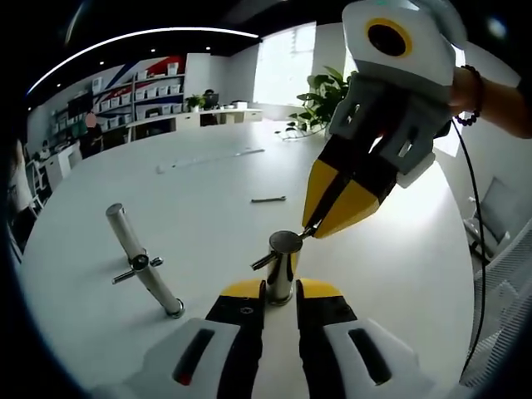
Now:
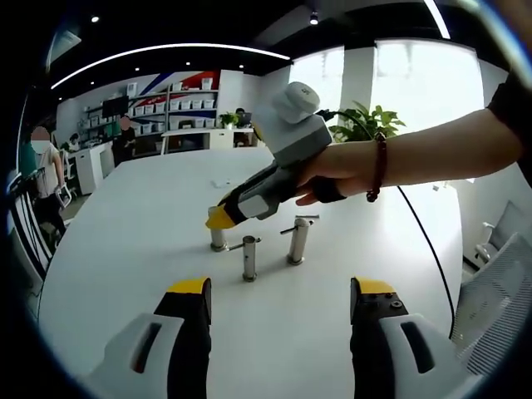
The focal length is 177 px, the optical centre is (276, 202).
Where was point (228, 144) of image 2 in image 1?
[194, 126]
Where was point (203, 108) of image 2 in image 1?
[169, 94]
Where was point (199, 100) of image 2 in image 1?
[165, 87]
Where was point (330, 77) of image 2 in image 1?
[300, 53]
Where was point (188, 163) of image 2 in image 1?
[139, 150]
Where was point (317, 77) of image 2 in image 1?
[288, 54]
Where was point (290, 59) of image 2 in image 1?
[259, 37]
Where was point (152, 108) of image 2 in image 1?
[118, 100]
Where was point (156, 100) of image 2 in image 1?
[122, 92]
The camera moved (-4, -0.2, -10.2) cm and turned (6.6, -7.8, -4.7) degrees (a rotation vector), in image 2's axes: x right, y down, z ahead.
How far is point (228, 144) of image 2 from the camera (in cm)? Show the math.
Same point in image 1: (194, 126)
Lens distortion: too large to triangulate
Depth ~ 270.8 cm
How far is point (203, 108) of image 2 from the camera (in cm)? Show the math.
Same point in image 1: (169, 94)
Lens distortion: too large to triangulate
Depth ~ 415.9 cm
